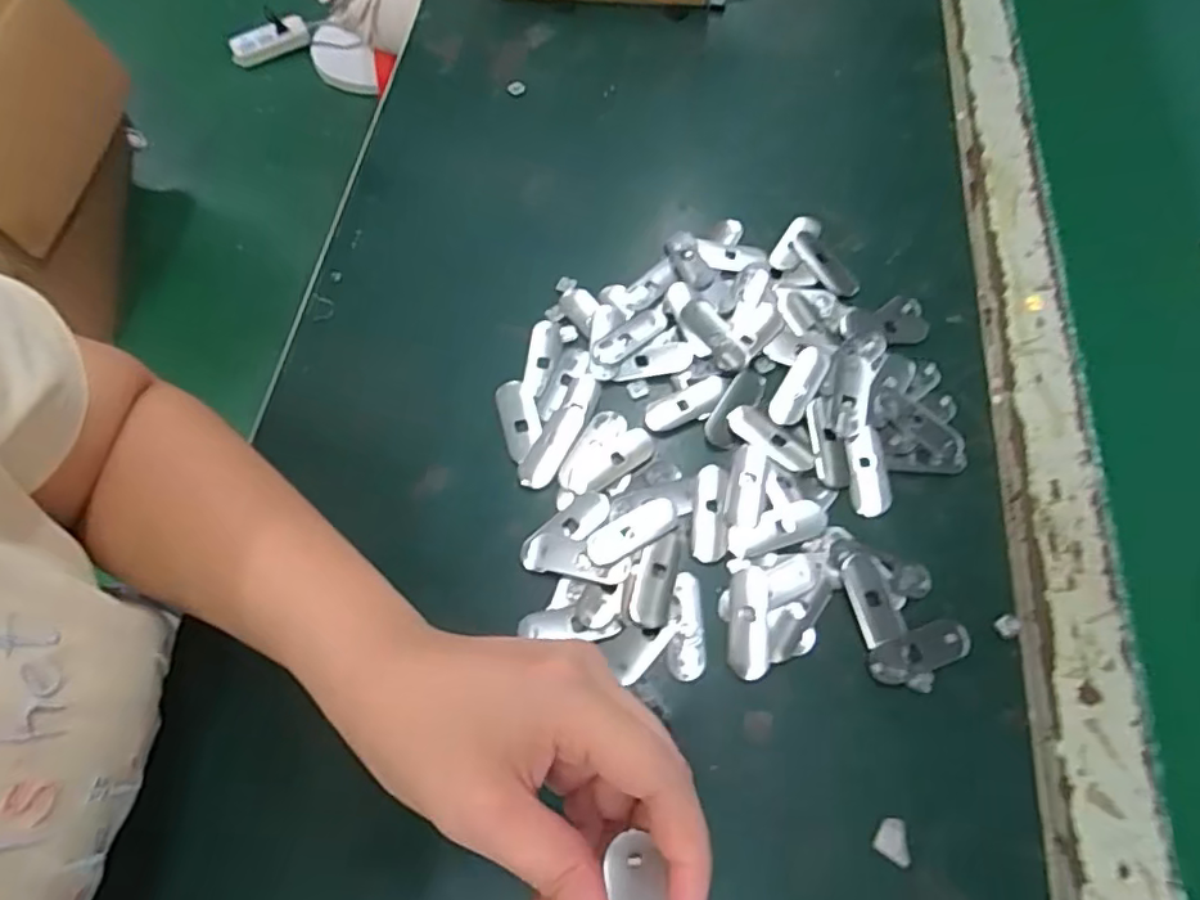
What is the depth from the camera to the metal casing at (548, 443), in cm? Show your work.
Edges: (579, 406), (525, 488)
Actual size across the line of sight ≈ 5.2 cm
Apparent size = √((579 − 525)² + (488 − 406)²) = 98 px
Focal length ≈ 710 px
Depth = focal length × actual size ÷ apparent size = 710 × 5.2 ÷ 98 = 37.7 cm
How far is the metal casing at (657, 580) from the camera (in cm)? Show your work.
Edges: (671, 531), (650, 631)
Actual size across the line of sight ≈ 5.0 cm
Apparent size = √((671 − 650)² + (631 − 531)²) = 102 px
Depth = focal length × actual size ÷ apparent size = 710 × 5.0 ÷ 102 = 34.8 cm
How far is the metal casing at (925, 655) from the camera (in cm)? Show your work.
Edges: (875, 680), (968, 633)
Actual size across the line of sight ≈ 4.9 cm
Apparent size = √((968 − 875)² + (680 − 633)²) = 104 px
Depth = focal length × actual size ÷ apparent size = 710 × 4.9 ÷ 104 = 33.5 cm
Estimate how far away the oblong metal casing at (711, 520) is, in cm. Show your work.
Edges: (708, 465), (708, 563)
Actual size across the line of sight ≈ 5.0 cm
Apparent size = 563 − 465 = 98 px
Depth = focal length × actual size ÷ apparent size = 710 × 5.0 ÷ 98 = 36.2 cm
